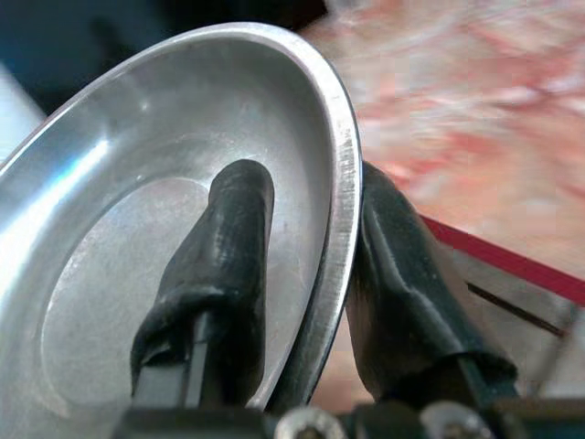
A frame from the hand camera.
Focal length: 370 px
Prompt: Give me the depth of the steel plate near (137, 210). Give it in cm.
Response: Approximately 16 cm.

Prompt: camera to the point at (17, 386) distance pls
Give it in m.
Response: I'd say 0.14 m.

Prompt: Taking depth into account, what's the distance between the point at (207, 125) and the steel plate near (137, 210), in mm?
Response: Just about 50 mm.

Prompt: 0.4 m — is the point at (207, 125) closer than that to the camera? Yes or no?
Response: Yes.

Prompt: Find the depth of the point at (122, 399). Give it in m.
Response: 0.12 m, roughly.

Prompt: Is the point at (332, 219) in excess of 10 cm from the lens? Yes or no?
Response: No.

